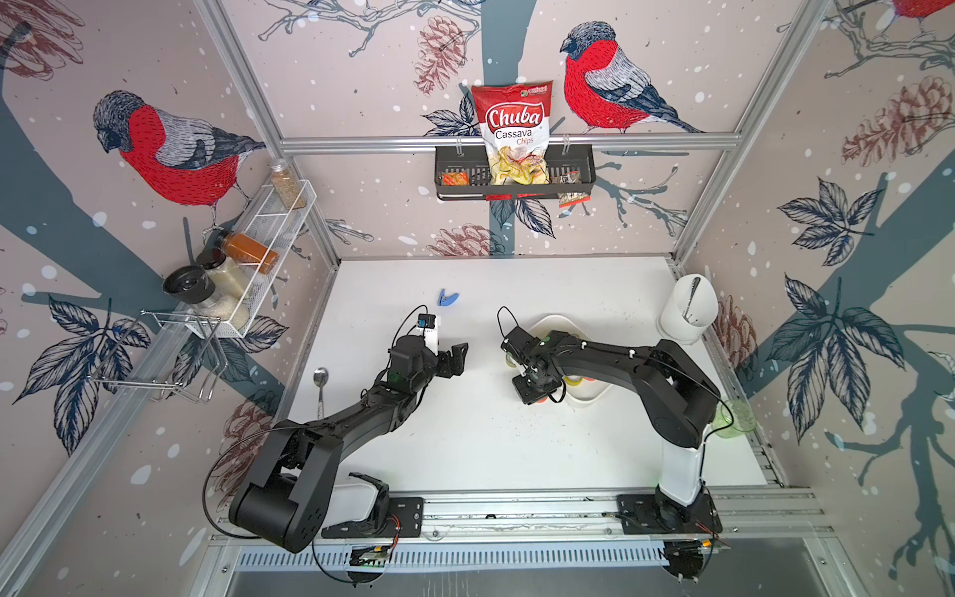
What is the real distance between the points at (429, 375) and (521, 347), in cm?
20.3
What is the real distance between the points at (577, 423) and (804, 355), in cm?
51.3
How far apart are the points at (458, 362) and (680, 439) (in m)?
0.451
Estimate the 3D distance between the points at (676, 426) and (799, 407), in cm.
54.7
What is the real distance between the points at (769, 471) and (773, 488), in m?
0.035
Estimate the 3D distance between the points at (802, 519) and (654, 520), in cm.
31.5
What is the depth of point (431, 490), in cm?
79.5
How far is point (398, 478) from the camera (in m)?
0.798
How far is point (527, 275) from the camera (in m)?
1.180
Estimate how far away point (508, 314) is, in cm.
84.9
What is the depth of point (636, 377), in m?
0.504
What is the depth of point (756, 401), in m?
0.938
